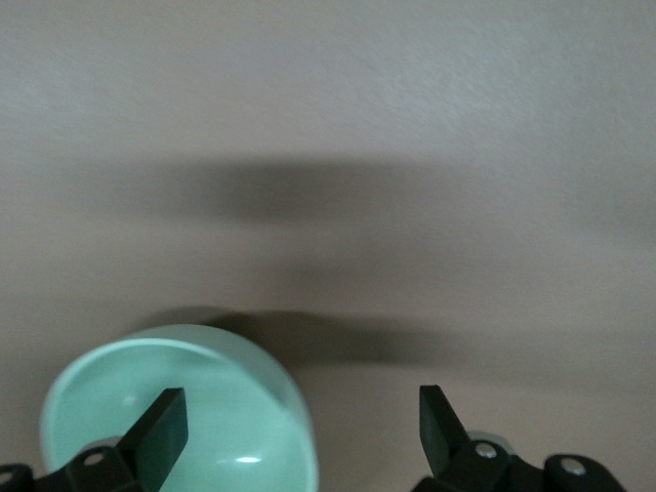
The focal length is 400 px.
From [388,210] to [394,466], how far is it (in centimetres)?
15.7

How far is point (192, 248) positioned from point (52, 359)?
0.124 m

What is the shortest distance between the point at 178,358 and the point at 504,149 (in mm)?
205

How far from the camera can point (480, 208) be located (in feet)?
0.633

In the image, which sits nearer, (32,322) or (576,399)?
(576,399)

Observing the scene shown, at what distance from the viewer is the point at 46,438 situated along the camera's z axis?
19.8 cm

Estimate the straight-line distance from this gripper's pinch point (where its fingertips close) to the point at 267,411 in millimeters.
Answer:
77

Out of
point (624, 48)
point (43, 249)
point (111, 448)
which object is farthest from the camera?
point (43, 249)

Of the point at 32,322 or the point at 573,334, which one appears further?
the point at 32,322

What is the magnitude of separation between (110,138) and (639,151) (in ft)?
0.839

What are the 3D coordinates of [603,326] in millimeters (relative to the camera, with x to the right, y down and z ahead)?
(140, 41, 202)

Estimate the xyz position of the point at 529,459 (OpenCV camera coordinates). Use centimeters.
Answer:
(11.5, 12.3, 22.7)

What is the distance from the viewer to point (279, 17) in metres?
0.180

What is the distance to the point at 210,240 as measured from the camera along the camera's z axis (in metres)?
0.212

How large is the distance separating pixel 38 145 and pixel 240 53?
0.120m

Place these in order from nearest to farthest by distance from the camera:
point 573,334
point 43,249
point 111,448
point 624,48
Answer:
point 111,448
point 624,48
point 573,334
point 43,249

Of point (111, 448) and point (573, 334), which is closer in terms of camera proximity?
point (111, 448)

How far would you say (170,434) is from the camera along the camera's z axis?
13.4cm

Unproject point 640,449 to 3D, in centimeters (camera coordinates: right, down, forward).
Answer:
(17.1, 11.2, 21.8)

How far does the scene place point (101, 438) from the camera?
0.720 ft

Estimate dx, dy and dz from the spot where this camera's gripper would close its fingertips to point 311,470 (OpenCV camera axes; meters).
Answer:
(0.002, 0.046, 0.022)

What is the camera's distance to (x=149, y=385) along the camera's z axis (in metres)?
0.231

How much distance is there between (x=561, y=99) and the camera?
6.96 inches

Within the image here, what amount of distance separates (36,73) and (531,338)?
11.37 inches

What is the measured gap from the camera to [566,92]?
17.6cm

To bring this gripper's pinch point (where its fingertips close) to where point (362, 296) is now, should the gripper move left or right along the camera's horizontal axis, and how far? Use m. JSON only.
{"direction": "right", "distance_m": 0.028}

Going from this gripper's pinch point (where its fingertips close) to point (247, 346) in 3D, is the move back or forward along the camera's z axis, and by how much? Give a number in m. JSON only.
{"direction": "forward", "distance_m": 0.036}
